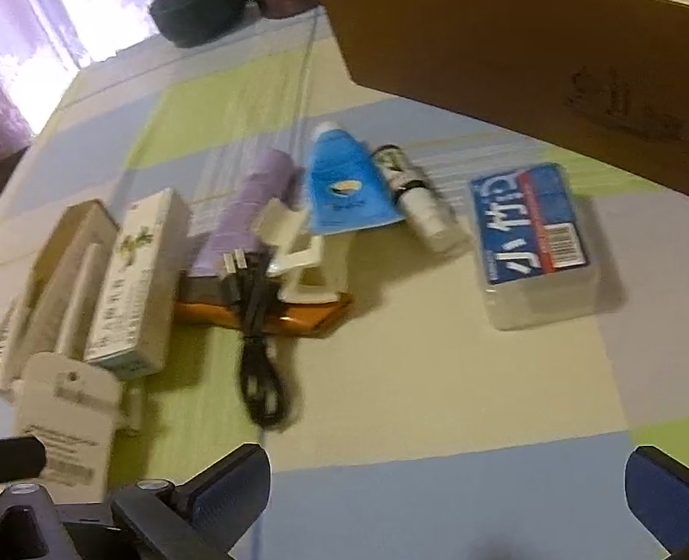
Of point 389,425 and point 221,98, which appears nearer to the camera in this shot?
point 389,425

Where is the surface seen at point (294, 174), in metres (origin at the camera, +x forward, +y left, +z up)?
(0.411, 0.036, 0.074)

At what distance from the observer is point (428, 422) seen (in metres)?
0.252

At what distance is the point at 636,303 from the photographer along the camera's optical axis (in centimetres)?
25.1

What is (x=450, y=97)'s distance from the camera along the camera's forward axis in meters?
0.376

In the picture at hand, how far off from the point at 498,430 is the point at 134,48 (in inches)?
29.59

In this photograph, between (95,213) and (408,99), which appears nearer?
(95,213)

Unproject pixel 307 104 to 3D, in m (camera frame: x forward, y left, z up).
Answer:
(0.472, 0.033, 0.145)

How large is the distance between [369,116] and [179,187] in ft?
0.528

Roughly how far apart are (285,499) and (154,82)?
0.538 m

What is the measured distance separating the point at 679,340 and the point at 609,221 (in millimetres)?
81

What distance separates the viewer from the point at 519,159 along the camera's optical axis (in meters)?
0.340

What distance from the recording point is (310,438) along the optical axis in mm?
270

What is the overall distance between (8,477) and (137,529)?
0.180m

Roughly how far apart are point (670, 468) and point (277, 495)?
7.62 inches

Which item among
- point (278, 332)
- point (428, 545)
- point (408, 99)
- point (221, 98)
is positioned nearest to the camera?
point (428, 545)

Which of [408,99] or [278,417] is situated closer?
[278,417]

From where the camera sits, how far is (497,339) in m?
0.268

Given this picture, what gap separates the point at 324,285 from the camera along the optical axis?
29.9 cm

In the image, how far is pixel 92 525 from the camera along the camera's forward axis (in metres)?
0.081

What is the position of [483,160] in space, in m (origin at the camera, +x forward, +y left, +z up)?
(0.350, -0.084, 0.074)

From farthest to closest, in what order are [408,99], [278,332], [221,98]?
[221,98] > [408,99] > [278,332]

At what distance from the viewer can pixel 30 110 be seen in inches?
68.16
